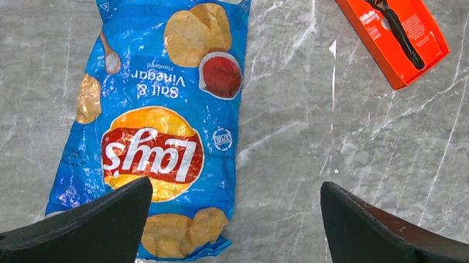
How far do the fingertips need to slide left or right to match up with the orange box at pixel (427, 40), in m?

0.255m right

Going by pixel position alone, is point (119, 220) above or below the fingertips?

below

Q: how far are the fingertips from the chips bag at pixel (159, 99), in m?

approx. 0.188m

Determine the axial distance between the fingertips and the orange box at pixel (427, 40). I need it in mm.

approx. 308mm

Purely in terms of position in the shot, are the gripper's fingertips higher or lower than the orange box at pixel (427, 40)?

lower

